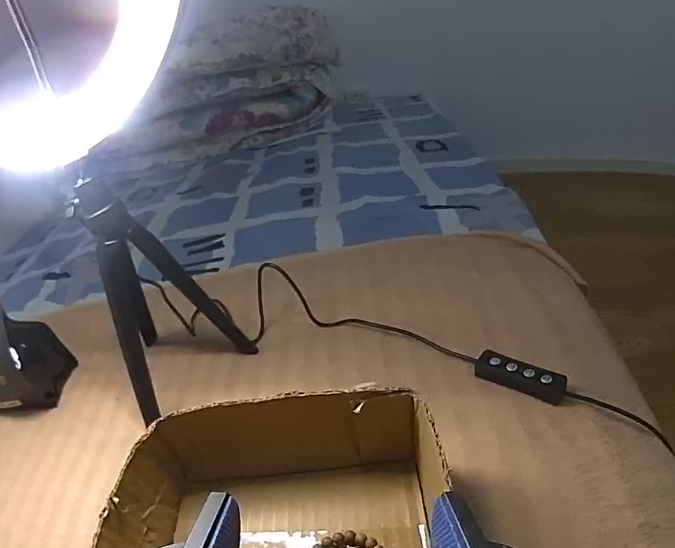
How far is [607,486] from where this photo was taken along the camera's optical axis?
24.3cm

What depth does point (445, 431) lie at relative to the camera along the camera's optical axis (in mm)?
304

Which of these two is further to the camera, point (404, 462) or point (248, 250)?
point (248, 250)

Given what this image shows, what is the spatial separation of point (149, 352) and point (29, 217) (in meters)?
0.839

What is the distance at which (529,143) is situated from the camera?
155.9cm

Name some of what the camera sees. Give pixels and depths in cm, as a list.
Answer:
- cardboard box (158,477): 25.8 cm

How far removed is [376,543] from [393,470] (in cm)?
5.4

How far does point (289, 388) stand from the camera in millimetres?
368

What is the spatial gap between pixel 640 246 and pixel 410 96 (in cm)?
77.0

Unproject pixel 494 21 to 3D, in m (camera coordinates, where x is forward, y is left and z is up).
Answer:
(1.347, -0.487, 0.835)

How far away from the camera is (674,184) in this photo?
1.461 m

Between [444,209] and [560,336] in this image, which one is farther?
[444,209]

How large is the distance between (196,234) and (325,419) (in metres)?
0.506

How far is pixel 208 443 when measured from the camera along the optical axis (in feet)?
0.894

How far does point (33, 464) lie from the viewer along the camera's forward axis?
329 mm

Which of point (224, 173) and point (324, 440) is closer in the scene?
point (324, 440)

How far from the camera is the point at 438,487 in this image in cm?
21.4

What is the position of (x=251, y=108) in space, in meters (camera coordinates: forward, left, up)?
(1.031, 0.188, 0.377)
